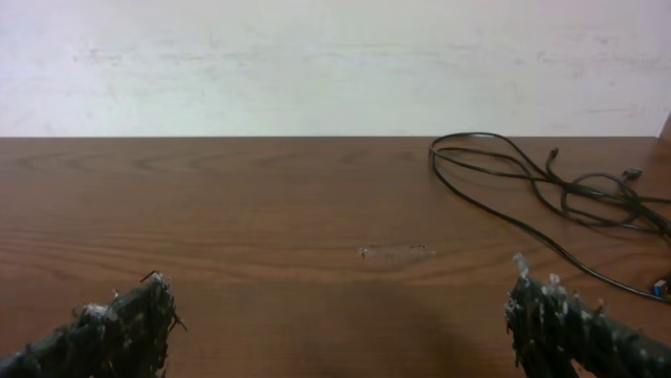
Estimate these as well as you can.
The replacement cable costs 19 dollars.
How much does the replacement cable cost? The replacement cable costs 19 dollars.
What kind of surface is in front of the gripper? It is a brown surface with a wood-grain look.
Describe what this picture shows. Two dark, rough-looking gripper fingers reach over a brown wood-grain surface with tangled black cables on the right and a pale wall behind.
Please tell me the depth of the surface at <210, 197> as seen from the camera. 45 cm
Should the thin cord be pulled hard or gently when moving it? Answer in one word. Gently
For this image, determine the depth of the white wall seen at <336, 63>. 56 cm
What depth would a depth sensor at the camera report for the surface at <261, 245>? 37 cm
